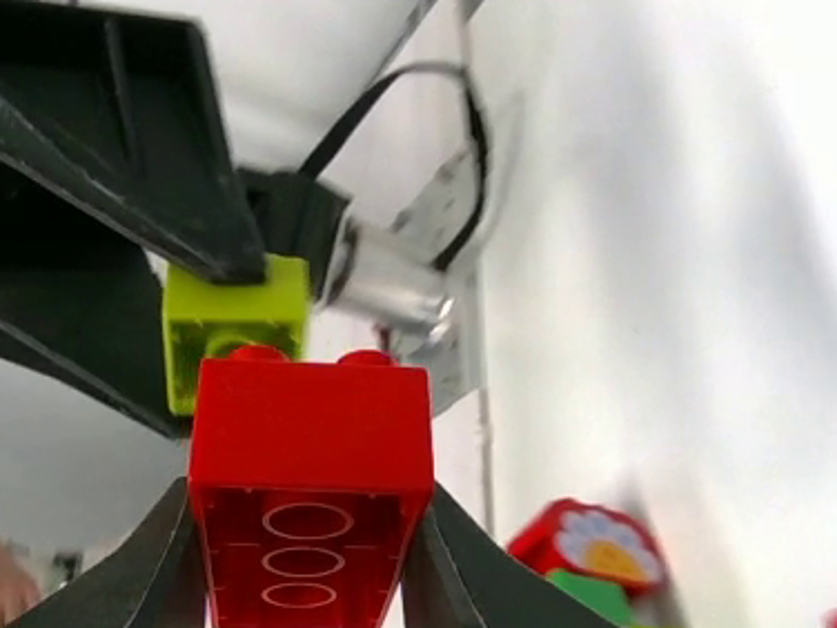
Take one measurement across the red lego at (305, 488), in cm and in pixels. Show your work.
Physical span ≈ 3.0 cm
Endpoints: (189, 486), (429, 492)
Span in the image = √((429 - 189)² + (492 - 486)²) = 240 px
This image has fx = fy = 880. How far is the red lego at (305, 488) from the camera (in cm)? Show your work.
Depth = focal length · physical span / span in the image = 880 · 3.0 / 240 = 11.0 cm
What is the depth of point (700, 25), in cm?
44.7
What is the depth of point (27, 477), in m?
1.74
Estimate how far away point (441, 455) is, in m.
0.56
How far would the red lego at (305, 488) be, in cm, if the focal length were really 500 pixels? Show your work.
Depth = focal length · physical span / span in the image = 500 · 3.0 / 240 = 6.2 cm
